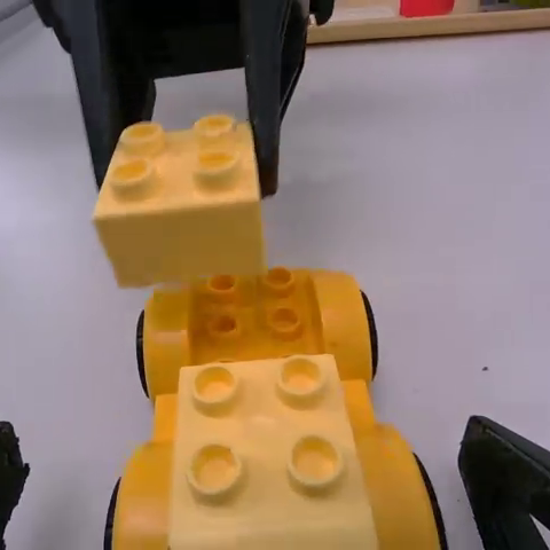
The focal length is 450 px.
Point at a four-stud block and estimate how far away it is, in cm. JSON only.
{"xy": [181, 218], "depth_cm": 8.6}
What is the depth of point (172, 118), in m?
0.285
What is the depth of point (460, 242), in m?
0.173
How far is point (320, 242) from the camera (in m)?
0.181
